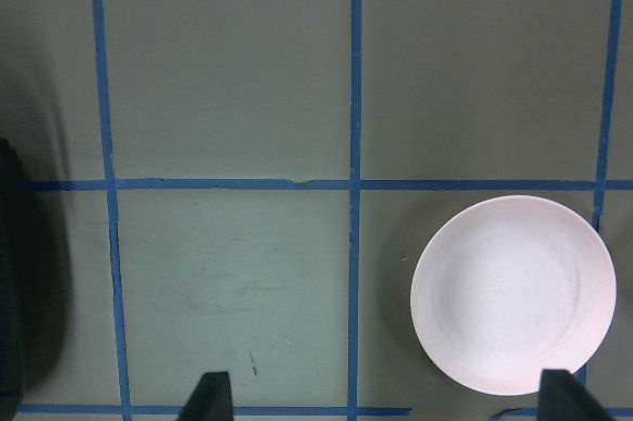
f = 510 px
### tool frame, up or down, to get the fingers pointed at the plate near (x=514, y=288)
down

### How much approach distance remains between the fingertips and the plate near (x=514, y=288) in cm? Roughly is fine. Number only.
35

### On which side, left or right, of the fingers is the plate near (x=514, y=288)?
right

